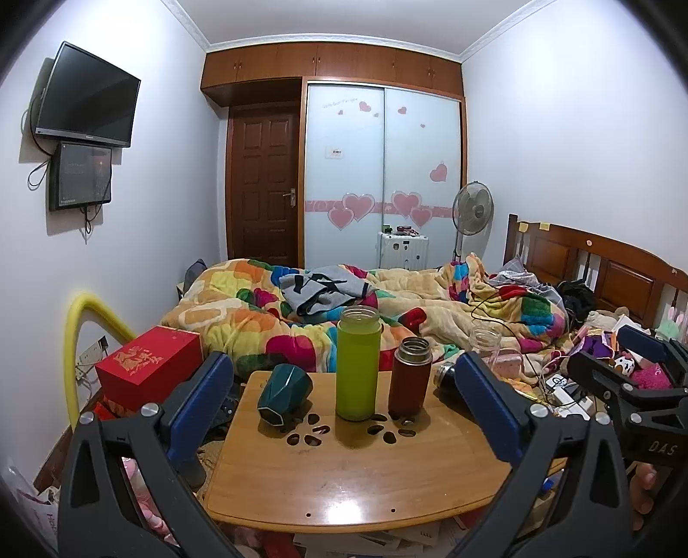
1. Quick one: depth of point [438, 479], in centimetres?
about 26.0 centimetres
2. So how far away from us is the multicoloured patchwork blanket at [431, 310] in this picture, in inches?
about 33.4 inches
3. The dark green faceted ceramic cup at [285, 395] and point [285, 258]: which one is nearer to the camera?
the dark green faceted ceramic cup at [285, 395]
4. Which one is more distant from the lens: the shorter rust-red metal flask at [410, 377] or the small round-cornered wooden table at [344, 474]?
the shorter rust-red metal flask
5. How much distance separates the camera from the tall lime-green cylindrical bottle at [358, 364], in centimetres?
about 35.9 centimetres
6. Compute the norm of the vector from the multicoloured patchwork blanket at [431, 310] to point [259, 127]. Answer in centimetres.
about 280.4 centimetres
